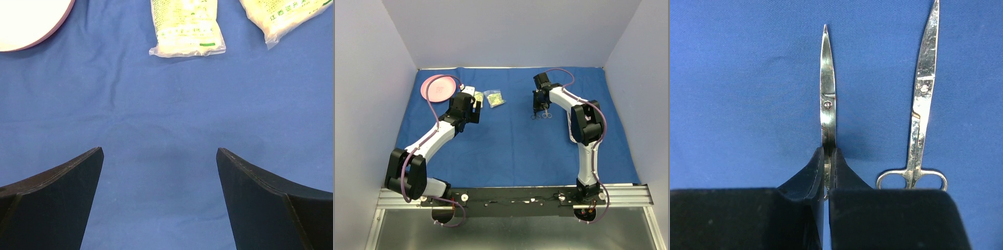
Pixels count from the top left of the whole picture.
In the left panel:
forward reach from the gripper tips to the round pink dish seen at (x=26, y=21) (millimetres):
203
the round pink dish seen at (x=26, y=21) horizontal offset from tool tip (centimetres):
left: 18
